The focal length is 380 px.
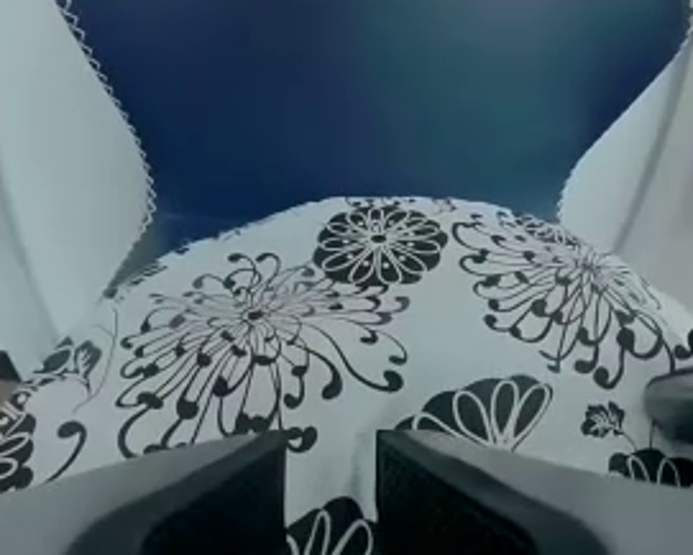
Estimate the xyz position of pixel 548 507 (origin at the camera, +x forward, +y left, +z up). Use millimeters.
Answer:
(65, -39, -45)

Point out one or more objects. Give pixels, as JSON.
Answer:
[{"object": "blue chair", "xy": [354, 26]}]

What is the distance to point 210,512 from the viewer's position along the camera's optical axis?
0.08m

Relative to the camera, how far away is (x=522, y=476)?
0.08m

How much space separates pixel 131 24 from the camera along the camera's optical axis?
0.645 ft

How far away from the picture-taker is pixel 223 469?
3.48 inches

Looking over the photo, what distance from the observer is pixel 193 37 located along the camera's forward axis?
0.21 meters

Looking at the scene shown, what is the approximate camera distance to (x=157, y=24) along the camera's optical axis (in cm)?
20.1

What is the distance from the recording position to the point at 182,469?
0.09 m

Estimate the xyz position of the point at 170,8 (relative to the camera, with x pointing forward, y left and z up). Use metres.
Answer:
(0.196, 0.111, 0.169)

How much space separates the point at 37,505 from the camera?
60mm

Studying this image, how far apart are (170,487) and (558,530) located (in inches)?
3.09
